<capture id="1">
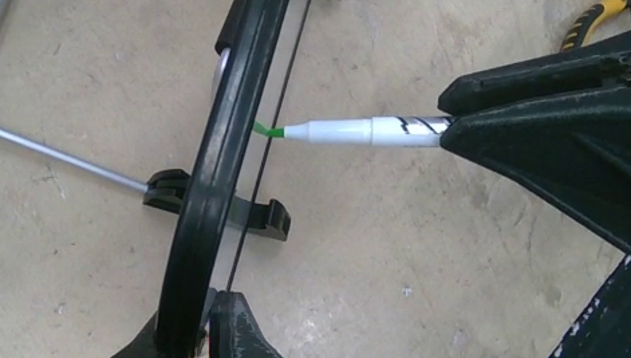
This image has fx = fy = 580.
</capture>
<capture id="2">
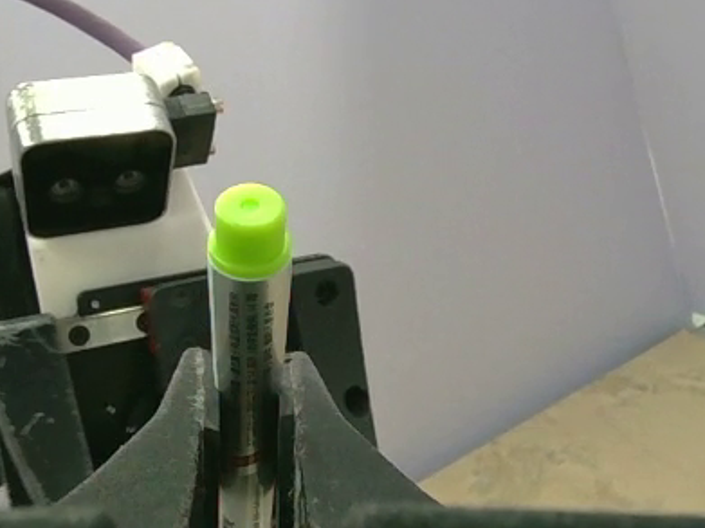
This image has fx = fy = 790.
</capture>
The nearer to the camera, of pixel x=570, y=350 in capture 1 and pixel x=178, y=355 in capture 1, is pixel x=178, y=355 in capture 1.
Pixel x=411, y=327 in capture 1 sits 33.1 cm from the camera.
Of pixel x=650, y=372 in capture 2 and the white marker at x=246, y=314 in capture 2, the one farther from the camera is pixel x=650, y=372 in capture 2.
